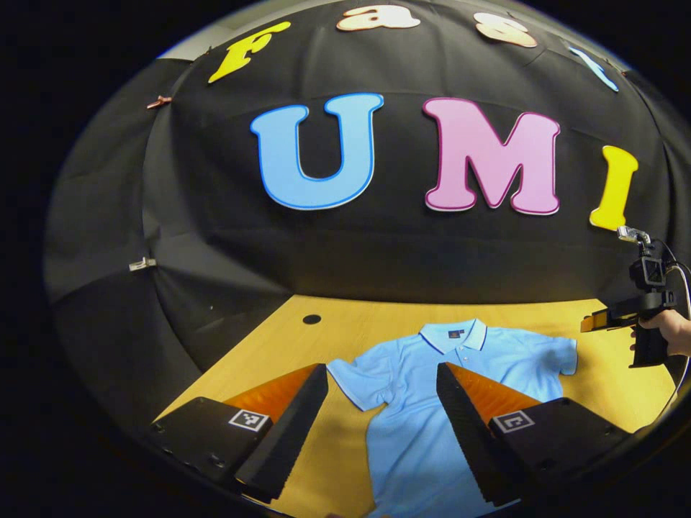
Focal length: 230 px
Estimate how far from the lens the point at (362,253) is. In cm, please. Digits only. 59.2
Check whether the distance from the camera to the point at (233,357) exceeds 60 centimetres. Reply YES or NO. NO.
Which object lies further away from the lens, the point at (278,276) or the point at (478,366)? point at (278,276)
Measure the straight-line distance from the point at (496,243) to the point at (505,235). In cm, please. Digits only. 3.3
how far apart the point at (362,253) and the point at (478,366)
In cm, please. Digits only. 40.5
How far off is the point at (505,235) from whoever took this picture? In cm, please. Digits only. 45.1
